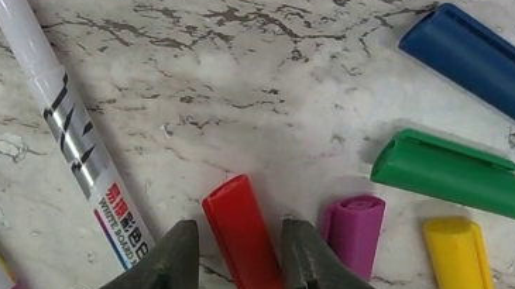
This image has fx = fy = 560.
1. To retreat from the green cap at column 419, row 162, should a gripper at the image's centre head right or left in the picture?
left
2. Is the blue cap at column 450, row 40 most distant from the left or right edge of the photo?
left
3. Which direction, left or right from the camera's perspective, does the yellow cap at column 456, row 250 travel if someone pushes it directly toward the red cap at column 230, row 207?
left
4. Which direction, right or left, in the image should the red cap at column 230, row 207 be carried to place it onto the green cap at column 419, row 162?
right
5. Measuring the yellow cap at column 456, row 250's sideways offset from the gripper along the camera's right-to-left axis, is it positive or negative?
negative
